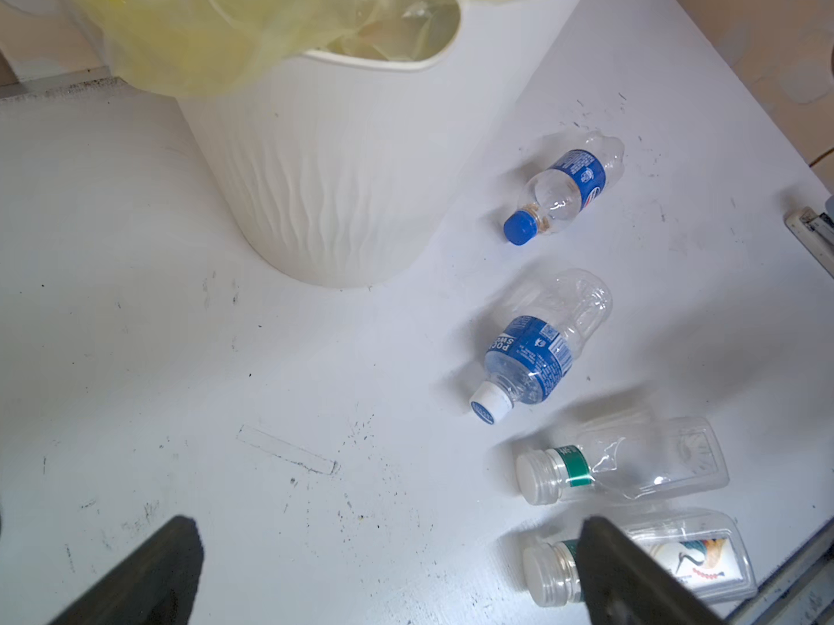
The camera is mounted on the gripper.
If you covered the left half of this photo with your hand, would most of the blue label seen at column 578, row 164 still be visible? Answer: yes
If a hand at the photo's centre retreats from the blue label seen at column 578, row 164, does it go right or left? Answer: left
